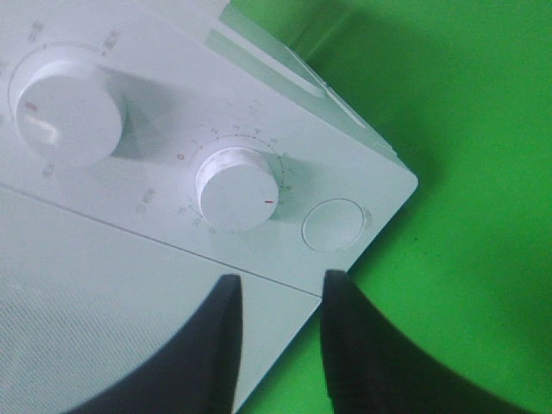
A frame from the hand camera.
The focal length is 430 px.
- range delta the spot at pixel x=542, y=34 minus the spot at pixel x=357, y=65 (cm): -15.6
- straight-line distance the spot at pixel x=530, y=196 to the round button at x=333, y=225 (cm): 9.2
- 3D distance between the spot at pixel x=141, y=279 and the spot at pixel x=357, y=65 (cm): 26.6
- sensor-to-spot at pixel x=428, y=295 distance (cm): 21.9
